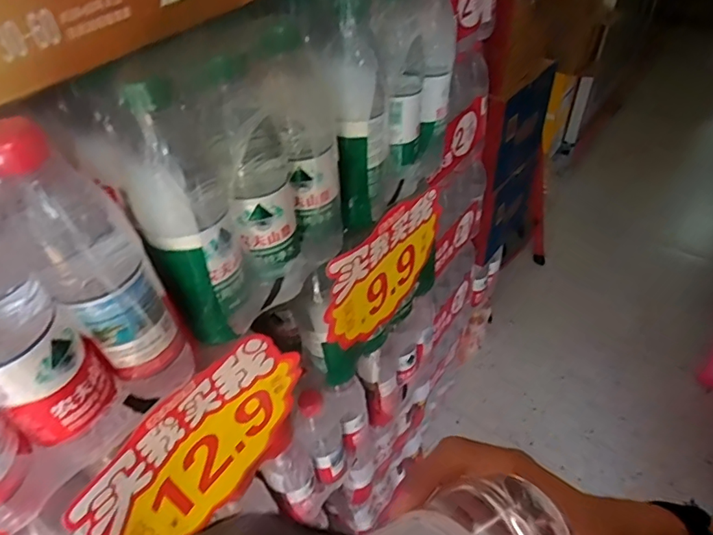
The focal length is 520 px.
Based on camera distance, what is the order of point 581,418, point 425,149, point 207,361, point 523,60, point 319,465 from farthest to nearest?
point 581,418, point 523,60, point 319,465, point 425,149, point 207,361

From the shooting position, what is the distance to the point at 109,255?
0.318 m

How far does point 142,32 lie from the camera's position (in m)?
0.340

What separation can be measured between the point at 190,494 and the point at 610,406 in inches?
56.96

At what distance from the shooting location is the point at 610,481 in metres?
1.402

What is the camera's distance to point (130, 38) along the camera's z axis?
0.337 meters

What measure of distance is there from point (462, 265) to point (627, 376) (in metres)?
0.824

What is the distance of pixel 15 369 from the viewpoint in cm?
30.2

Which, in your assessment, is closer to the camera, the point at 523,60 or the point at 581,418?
the point at 523,60

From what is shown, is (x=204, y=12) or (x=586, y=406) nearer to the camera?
(x=204, y=12)

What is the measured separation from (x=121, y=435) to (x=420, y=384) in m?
0.667

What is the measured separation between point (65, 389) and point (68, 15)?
221mm

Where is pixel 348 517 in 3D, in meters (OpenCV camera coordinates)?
(-0.015, 0.525, 1.084)

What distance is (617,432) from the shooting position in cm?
149.9

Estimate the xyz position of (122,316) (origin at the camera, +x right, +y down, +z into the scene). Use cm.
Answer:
(-15.1, 3.2, 34.2)

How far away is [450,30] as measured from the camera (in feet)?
1.711

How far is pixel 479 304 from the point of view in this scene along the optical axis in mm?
1598

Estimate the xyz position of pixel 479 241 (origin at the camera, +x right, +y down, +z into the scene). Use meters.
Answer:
(0.298, -0.062, 1.231)

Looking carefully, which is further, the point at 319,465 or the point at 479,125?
the point at 479,125

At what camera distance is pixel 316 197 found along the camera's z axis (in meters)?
0.460

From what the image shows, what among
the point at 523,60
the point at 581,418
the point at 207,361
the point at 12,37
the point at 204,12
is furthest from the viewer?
the point at 581,418

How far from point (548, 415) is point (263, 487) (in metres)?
1.127

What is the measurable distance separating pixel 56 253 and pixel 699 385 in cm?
184.7
